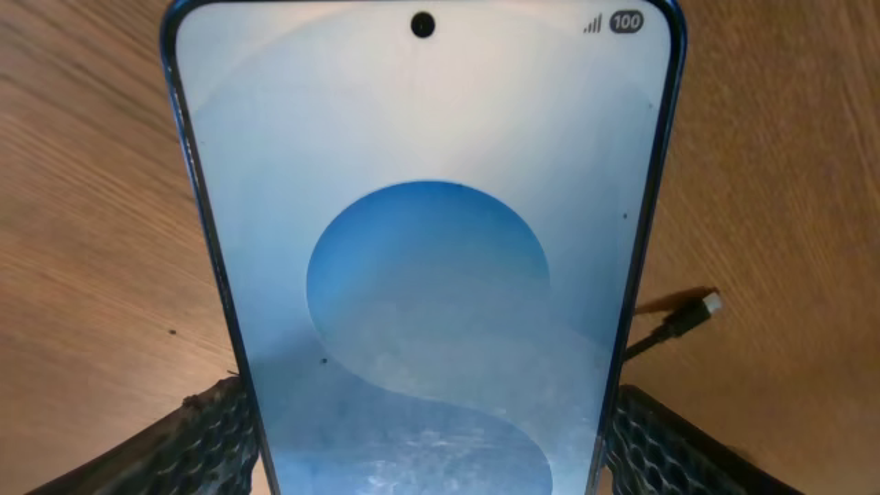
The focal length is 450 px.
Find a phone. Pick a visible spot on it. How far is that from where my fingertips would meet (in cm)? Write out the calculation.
Where the fingertips would meet: pixel (436, 406), depth ≈ 9.5 cm
Phone: pixel (426, 138), depth ≈ 7.0 cm
Forward = object depth − fingertip depth = 7.0 − 9.5 = -2.5 cm
Right of the fingertips ≈ -0.1 cm
Down from the fingertips ≈ -5.1 cm
Total distance = √(forward² + right² + down²) = √((-2.5)² + (-0.1)² + (-5.1)²) = 5.7 cm
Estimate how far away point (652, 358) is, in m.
0.222
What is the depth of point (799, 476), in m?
0.338
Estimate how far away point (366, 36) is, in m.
0.064
